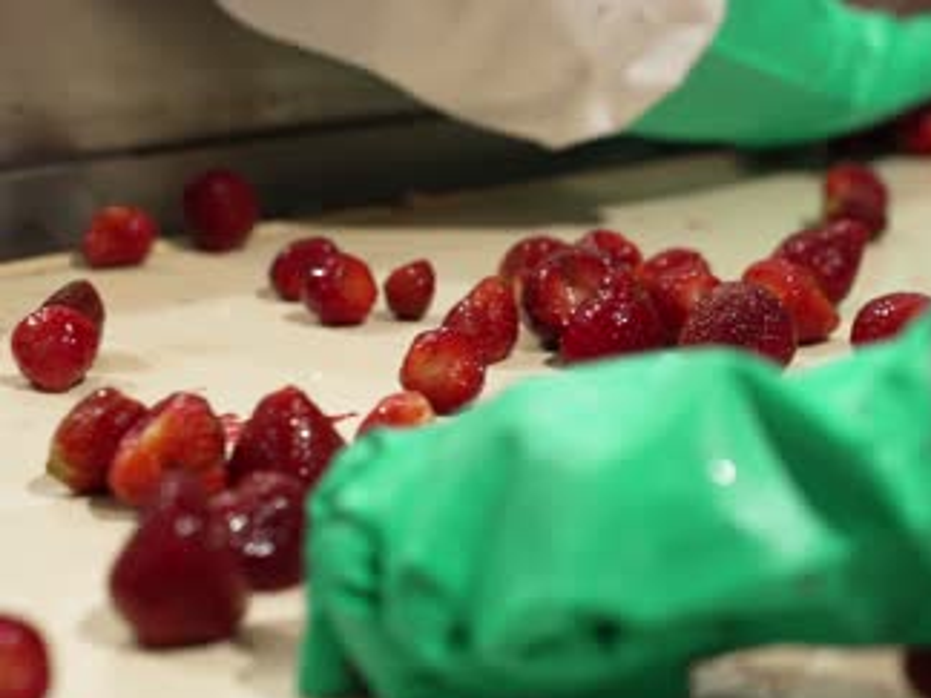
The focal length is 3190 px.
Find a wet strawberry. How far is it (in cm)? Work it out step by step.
Position in the image: (179, 578)
Endpoints: (168, 506), (188, 644)
Size in the image = sqrt((188 - 168)^2 + (644 - 506)^2) = 139 px
Real size ≈ 3.0 cm
Distance = focal length * real size / size in the image = 3190 * 3.0 / 139 = 68.8 cm
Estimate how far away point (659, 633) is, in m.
0.62
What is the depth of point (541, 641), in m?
0.62
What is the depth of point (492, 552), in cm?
62.4
